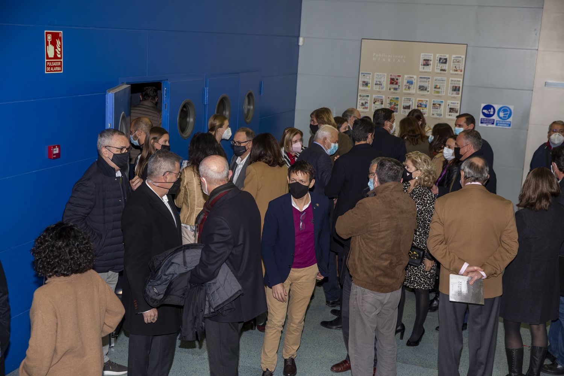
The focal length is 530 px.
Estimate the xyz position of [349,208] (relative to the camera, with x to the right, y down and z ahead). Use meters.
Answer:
(0.64, 0.20, 5.02)

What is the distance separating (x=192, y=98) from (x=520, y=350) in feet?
14.2

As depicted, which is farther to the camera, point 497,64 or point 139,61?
point 497,64

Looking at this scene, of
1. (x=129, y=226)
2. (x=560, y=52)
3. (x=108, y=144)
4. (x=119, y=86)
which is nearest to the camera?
(x=129, y=226)

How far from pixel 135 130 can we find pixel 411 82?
5714mm

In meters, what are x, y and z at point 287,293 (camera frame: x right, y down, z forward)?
(0.04, 0.79, 4.01)

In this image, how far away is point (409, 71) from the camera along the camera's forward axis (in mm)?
9281

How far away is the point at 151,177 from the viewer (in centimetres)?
345

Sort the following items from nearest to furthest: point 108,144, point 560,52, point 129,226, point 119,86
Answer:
point 129,226, point 108,144, point 119,86, point 560,52

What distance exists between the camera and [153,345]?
359 centimetres

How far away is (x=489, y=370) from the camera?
3947mm

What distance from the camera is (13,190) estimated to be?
394 cm

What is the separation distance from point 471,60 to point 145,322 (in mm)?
7485

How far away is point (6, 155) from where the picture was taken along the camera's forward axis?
151 inches

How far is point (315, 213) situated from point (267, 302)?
0.77 meters

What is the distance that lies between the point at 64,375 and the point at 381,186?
2238mm

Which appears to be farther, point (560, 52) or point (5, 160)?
point (560, 52)

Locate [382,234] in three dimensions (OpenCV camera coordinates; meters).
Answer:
(0.68, 0.32, 3.61)

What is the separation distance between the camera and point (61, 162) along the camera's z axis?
439 centimetres

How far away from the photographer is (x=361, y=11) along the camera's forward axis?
9.34 metres

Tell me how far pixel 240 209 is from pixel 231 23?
445 cm

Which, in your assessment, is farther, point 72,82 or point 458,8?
point 458,8

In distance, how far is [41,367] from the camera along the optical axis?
251cm
